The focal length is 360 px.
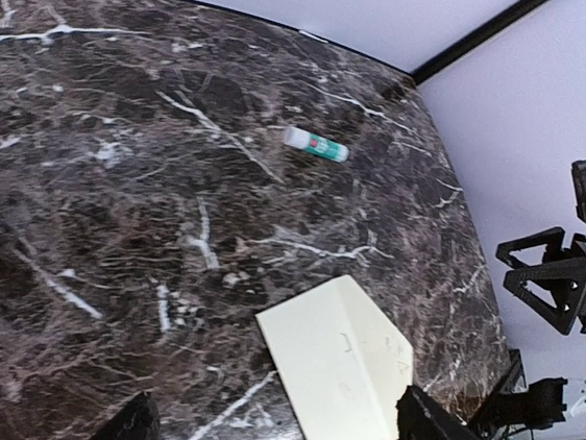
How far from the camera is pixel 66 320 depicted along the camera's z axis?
0.219 meters

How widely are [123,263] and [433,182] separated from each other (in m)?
0.568

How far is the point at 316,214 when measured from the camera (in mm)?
418

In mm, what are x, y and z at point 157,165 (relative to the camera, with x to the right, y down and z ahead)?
(-124, -51, 311)

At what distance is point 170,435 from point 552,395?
1.937 ft

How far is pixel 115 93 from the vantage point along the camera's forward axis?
304 mm

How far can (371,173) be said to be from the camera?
1.705 ft

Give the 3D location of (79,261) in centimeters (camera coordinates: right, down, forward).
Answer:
(-16.4, 3.2, 24.1)

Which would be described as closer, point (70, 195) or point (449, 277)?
point (70, 195)

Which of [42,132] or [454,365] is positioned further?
[454,365]

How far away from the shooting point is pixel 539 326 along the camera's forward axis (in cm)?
67.5

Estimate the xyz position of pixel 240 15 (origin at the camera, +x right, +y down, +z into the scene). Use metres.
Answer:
(-0.074, -0.304, 0.468)

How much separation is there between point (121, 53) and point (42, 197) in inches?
7.21

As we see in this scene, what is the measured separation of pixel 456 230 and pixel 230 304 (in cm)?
50.6

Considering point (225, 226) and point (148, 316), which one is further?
point (225, 226)

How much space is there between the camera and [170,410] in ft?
0.799

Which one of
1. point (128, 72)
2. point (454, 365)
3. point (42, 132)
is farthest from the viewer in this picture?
point (454, 365)

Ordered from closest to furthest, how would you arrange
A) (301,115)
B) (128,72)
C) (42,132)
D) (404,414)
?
(404,414) < (42,132) < (128,72) < (301,115)

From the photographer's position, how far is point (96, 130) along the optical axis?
0.282 m

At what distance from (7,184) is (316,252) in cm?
31.4

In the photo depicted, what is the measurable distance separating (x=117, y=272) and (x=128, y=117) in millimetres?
150

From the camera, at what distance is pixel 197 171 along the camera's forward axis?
1.101 ft

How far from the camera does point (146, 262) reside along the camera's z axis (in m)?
0.276
